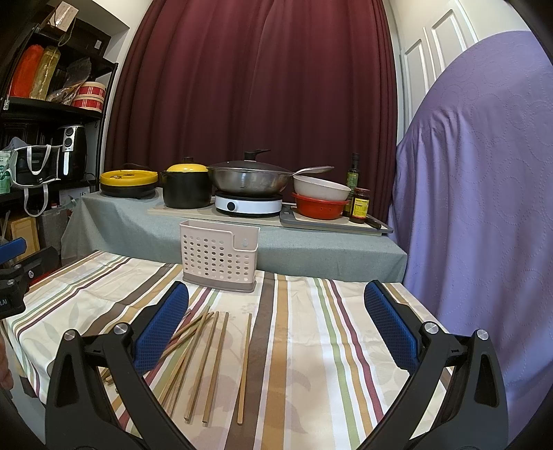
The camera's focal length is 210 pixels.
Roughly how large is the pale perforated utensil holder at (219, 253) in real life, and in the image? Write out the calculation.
Actual size ≈ 16.1 cm
Edge pixels: (215, 288), (220, 222)
Size in the image = √((220 - 215)² + (288 - 222)²) = 66 px
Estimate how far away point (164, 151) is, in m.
1.077
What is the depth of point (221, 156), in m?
1.125
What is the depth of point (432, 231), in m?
0.596
